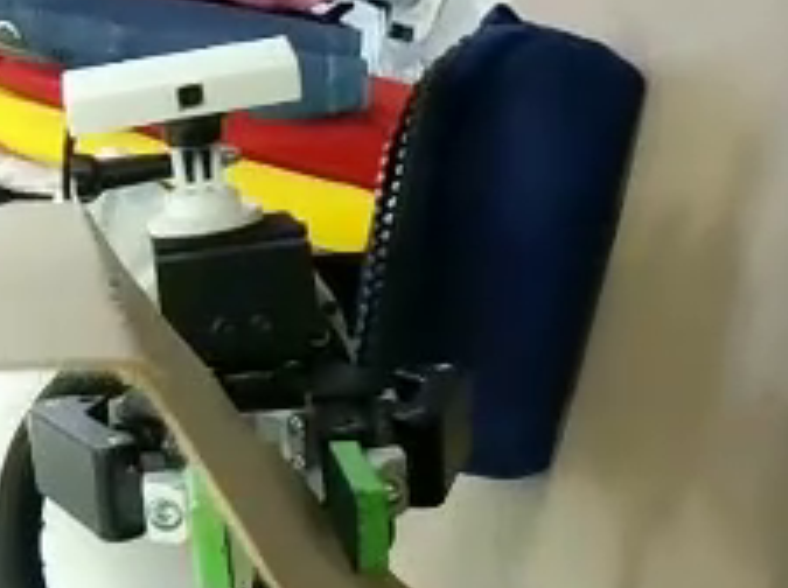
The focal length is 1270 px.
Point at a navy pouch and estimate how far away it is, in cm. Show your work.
Pixel: (513, 145)
Edge pixels: (375, 211), (605, 271)
Apparent size = sqrt((605 - 375)^2 + (271 - 211)^2) = 238 px
Real size: about 10.8 cm
Depth = focal length * real size / apparent size = 1270 * 10.8 / 238 = 57.6 cm
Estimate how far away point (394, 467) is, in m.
0.348
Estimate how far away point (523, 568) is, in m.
0.584
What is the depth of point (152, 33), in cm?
172.7
